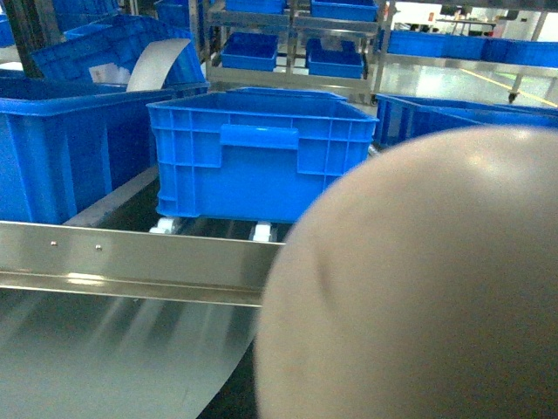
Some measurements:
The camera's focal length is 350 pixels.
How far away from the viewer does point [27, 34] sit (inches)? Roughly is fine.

39 in.

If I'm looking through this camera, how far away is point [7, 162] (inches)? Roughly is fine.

17 in.

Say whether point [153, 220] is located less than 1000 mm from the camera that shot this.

Yes.

